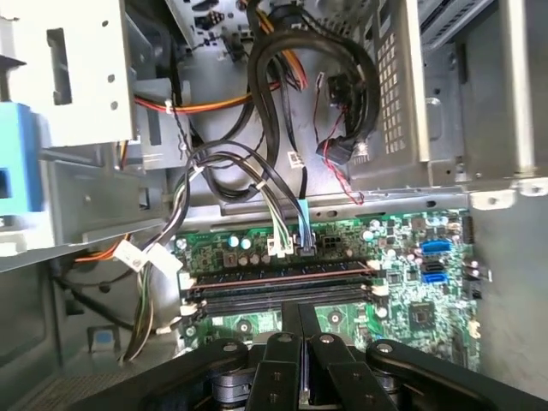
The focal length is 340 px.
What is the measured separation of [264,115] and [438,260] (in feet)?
0.610

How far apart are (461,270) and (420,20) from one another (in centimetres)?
19.4

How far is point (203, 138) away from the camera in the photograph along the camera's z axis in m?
0.282

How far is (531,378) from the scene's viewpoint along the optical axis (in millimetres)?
233

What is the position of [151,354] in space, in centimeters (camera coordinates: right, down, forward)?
(-9.7, 11.4, 26.4)

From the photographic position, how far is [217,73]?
0.281 metres

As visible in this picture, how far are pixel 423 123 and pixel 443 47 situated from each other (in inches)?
7.46

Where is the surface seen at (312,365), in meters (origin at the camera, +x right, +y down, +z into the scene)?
(0.012, 0.050, 0.108)

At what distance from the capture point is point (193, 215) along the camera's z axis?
0.912 ft

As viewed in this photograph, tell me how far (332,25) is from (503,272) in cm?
22.0

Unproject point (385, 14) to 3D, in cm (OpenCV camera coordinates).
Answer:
(5.5, -9.7, 16.6)

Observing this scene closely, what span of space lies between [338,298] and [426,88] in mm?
192

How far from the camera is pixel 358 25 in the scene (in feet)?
0.697

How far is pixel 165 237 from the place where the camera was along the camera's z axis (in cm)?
23.9

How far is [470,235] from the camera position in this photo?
275mm

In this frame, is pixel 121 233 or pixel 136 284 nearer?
pixel 121 233

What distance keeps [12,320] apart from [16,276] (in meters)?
0.032

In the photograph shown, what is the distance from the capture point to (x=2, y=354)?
0.233m

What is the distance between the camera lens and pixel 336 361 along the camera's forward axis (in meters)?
0.097

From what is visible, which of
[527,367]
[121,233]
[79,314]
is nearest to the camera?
[121,233]

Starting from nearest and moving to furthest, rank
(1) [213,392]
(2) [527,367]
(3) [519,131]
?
1. (1) [213,392]
2. (3) [519,131]
3. (2) [527,367]

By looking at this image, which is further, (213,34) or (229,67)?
(229,67)
